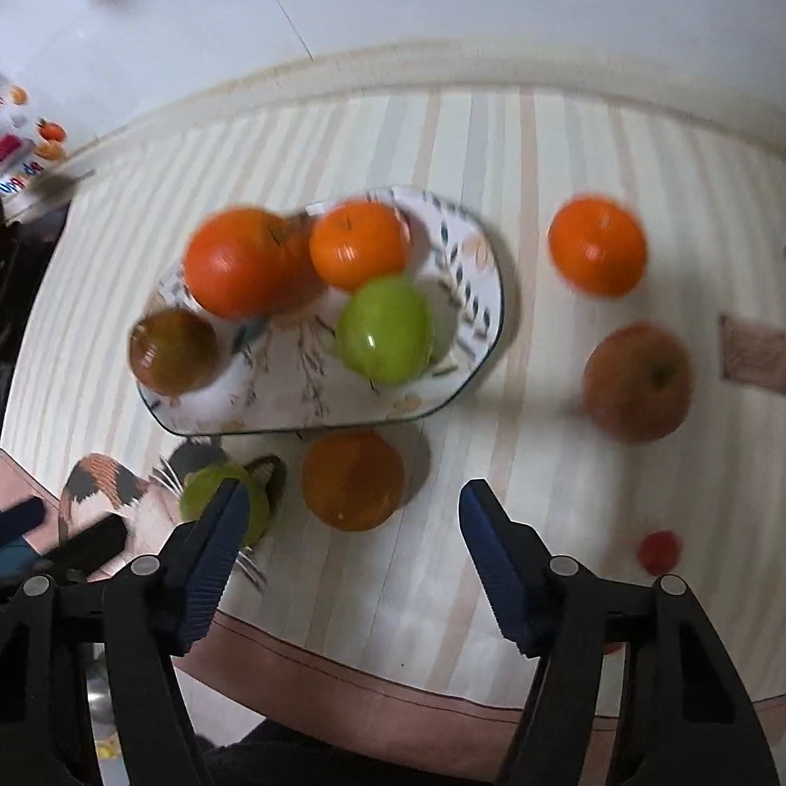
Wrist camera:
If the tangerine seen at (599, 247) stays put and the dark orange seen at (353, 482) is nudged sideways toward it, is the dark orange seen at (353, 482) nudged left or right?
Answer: right
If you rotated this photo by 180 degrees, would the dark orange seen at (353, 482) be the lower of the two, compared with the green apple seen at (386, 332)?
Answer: no
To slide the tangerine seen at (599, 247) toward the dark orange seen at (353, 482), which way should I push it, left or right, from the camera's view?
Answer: left
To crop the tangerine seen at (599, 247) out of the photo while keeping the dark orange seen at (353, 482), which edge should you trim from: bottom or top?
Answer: top
